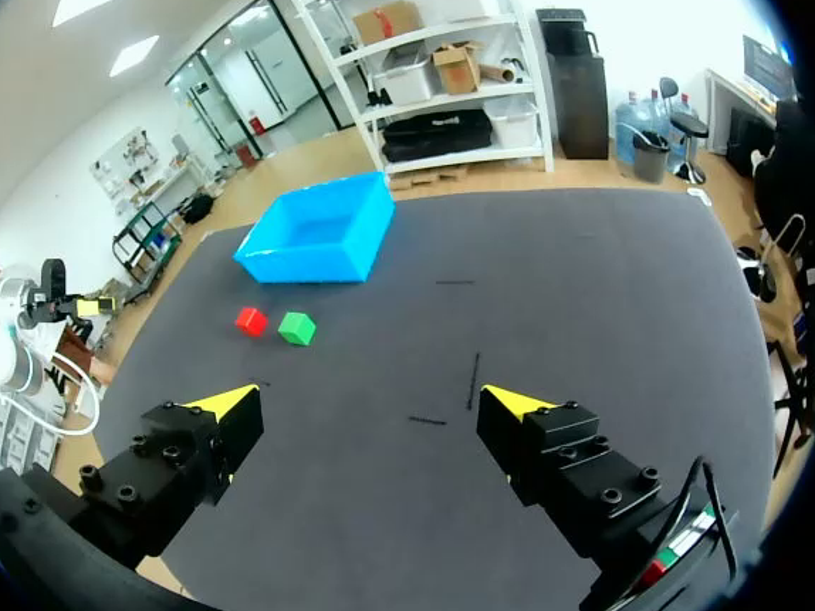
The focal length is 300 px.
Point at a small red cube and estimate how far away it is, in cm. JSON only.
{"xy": [252, 321], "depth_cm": 40.5}
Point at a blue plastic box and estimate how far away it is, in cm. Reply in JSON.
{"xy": [315, 228], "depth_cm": 54.5}
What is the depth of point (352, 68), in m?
2.609
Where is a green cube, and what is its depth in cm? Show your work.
Location: (297, 327)
Endpoints: (281, 320), (313, 336)
Size in the image = √((313 − 281)² + (336 − 320)²) = 36 px
Physical size ≈ 4.6 cm
Depth = focal length × physical size / size in the image = 300 × 4.6 / 36 = 38.3 cm
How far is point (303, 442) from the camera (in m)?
0.282
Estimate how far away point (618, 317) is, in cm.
23.2
